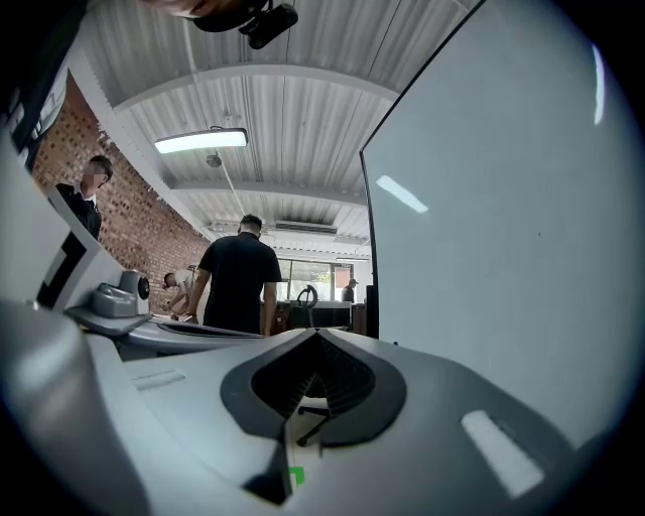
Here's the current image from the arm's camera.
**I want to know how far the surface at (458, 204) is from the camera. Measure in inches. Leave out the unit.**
8.3

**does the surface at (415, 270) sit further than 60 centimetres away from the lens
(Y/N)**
N

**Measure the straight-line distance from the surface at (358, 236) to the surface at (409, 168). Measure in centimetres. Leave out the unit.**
396.6

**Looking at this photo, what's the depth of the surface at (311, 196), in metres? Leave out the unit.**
2.388

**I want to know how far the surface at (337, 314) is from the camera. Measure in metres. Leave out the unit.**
1.734

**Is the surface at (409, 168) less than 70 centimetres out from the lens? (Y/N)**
Y

